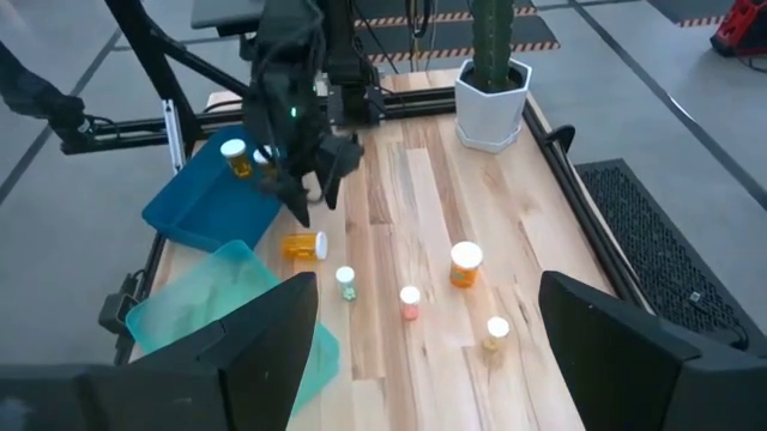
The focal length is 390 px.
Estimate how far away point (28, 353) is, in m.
1.451
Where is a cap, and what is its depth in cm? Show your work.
Pixel: (467, 252)
Edges: (451, 255), (482, 255)
Apparent size = 482 - 451 = 31 px
True size ≈ 4.5 cm
Distance from the camera = focal length · true size / apparent size = 390 · 4.5 / 31 = 56.6 cm
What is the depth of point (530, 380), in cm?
51.7
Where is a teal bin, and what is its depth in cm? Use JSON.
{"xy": [230, 279], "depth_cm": 63.0}
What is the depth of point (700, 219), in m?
1.790
